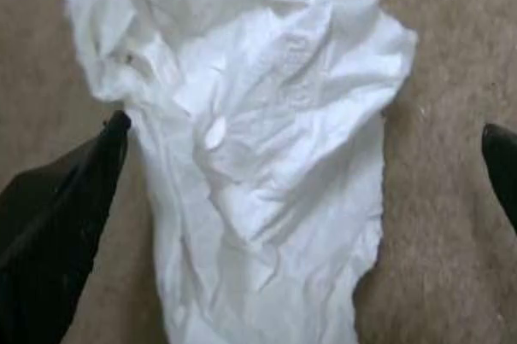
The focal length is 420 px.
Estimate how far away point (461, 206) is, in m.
0.137
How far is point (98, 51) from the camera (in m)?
0.118
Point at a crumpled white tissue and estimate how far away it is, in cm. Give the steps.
Position in the image: (248, 162)
Edges: (138, 139), (414, 50)
Apparent size = sqrt((414 - 138)**2 + (139 - 50)**2) = 290 px
True size ~ 8.4 cm
Distance from the camera = focal length * true size / apparent size = 420 * 8.4 / 290 = 12.2 cm
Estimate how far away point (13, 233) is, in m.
0.077
